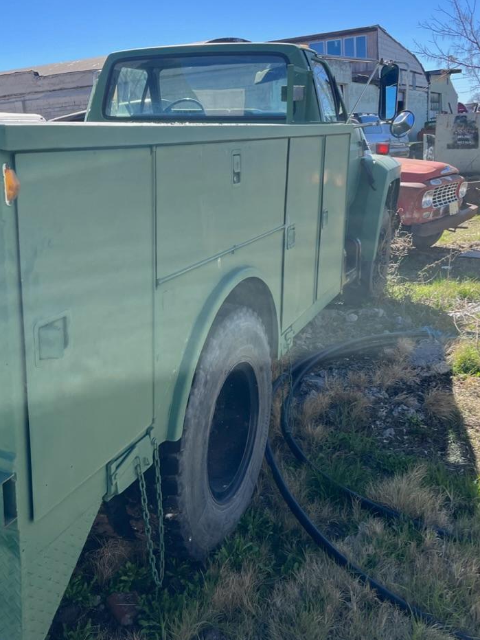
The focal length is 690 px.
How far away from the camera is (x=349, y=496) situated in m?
3.25

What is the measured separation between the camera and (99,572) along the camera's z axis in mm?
2670

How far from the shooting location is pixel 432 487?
3363 millimetres

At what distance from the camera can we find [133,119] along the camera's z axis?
4201 mm

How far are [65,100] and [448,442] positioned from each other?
13.8 m

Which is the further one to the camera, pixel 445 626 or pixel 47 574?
pixel 445 626

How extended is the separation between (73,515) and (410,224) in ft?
21.5

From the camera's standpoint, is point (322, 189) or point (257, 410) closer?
point (257, 410)

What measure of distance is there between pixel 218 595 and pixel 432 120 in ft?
65.2

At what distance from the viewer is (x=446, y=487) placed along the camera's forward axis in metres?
3.37

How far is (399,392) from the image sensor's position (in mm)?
4471

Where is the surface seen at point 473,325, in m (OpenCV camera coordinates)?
(1.76, 0.04, 5.29)

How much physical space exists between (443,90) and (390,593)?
33635 millimetres

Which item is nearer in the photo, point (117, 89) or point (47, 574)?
point (47, 574)

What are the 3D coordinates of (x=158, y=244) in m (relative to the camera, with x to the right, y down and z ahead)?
(-0.24, -0.22, 2.02)

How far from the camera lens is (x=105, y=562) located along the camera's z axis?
2695mm

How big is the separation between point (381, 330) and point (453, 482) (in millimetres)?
2292

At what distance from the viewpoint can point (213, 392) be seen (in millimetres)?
2542

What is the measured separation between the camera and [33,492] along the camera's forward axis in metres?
1.59

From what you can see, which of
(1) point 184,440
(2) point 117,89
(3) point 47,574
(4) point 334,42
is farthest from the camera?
(4) point 334,42

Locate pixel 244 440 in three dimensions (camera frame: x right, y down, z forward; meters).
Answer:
(0.02, 0.54, 3.15)

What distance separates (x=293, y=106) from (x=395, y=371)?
1.87m

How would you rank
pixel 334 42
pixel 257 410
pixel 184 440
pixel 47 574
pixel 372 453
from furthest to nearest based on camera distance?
pixel 334 42 > pixel 372 453 > pixel 257 410 > pixel 184 440 > pixel 47 574
